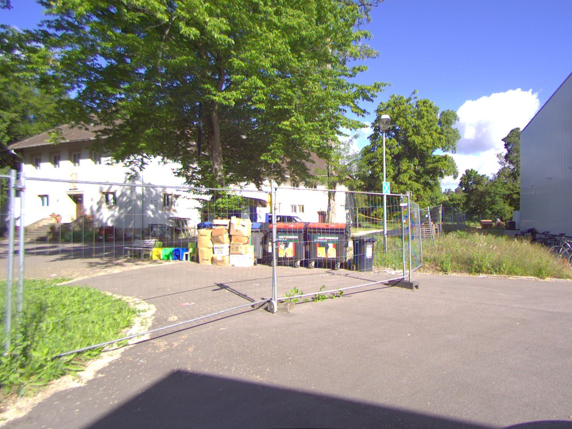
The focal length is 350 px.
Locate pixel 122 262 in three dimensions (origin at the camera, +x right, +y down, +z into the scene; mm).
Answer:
(-5942, 1699, 13293)

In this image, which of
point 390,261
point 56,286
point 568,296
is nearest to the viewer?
point 568,296

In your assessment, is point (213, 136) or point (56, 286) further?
point (213, 136)

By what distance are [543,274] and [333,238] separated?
5.98m

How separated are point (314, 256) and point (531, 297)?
6033mm

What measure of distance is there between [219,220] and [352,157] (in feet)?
33.9

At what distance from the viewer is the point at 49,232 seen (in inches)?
1021

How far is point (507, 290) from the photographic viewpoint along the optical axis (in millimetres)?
7282

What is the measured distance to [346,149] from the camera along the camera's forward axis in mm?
21520

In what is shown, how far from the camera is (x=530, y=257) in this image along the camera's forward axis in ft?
33.3

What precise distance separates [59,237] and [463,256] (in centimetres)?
2645

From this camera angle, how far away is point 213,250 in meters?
12.1

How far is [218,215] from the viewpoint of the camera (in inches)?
559

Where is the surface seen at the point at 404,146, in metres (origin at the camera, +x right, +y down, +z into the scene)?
(17.06, -9.35, 49.49)

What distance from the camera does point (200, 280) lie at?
29.3 feet

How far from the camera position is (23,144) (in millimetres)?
31127

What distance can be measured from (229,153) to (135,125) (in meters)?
4.98

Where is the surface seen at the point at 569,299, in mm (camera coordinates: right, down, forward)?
(5324, 1538, 6273)

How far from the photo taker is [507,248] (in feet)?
35.2

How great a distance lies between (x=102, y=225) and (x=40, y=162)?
1180 cm

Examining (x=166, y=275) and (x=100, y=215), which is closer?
(x=166, y=275)

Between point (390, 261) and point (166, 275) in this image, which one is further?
point (390, 261)

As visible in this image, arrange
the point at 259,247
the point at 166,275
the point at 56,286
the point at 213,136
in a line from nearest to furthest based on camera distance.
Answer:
the point at 56,286, the point at 166,275, the point at 259,247, the point at 213,136
